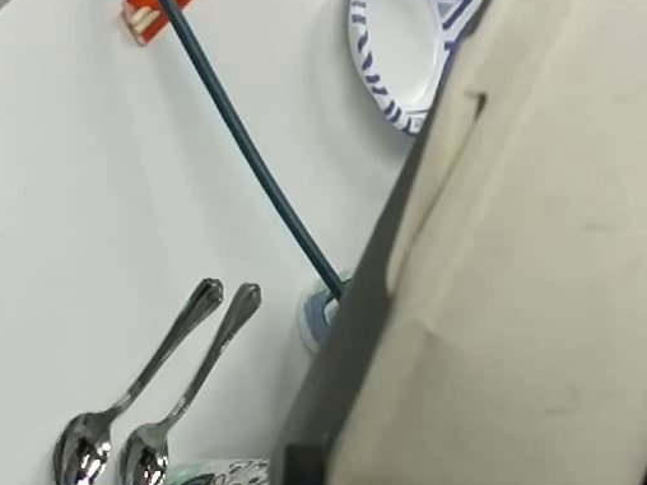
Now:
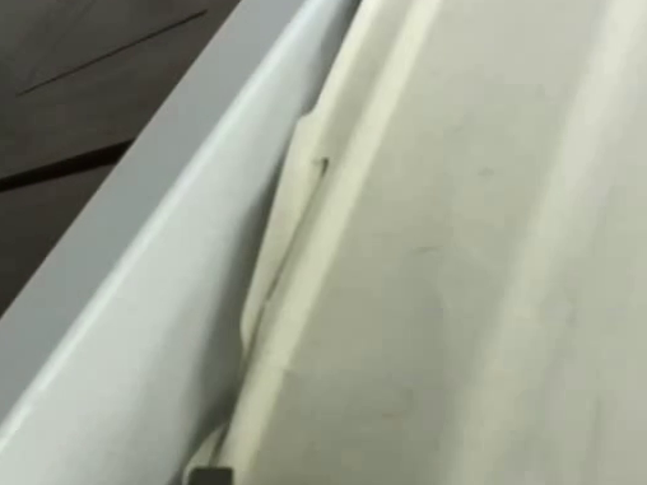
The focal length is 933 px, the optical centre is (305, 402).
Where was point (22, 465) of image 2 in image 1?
out of view
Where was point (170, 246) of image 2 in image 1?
out of view
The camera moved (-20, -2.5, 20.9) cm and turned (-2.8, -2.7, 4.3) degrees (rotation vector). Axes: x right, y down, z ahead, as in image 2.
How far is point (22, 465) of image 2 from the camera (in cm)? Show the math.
In image 1: out of view, so can't triangulate
Depth by eye ≈ 17.4 cm
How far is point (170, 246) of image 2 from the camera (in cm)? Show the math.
In image 1: out of view, so can't triangulate
Depth by eye ≈ 19.5 cm
